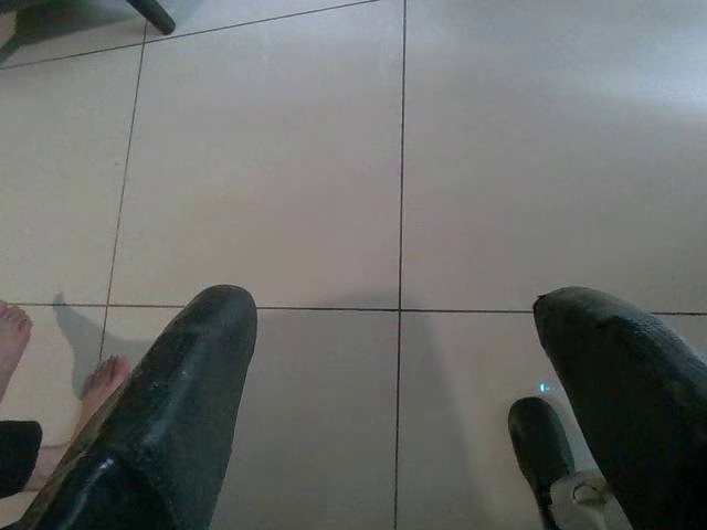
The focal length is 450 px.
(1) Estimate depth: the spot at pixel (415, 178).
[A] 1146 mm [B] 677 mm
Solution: [B] 677 mm
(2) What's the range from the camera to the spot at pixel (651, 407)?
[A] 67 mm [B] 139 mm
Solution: [A] 67 mm
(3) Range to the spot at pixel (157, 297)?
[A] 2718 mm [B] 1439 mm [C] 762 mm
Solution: [C] 762 mm
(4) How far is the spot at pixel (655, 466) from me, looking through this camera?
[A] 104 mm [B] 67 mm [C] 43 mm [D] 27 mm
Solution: [B] 67 mm
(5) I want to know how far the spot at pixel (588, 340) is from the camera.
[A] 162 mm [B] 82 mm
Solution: [B] 82 mm
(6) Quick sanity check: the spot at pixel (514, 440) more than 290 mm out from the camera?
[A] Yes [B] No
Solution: [A] Yes
